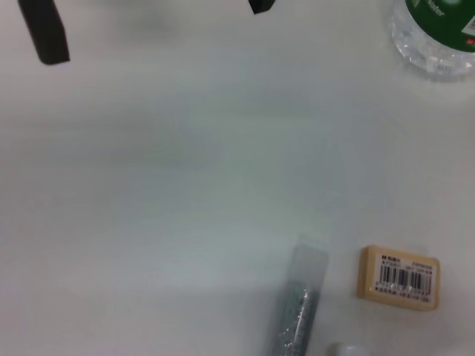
The breadth of the eraser is about 2.3 cm.
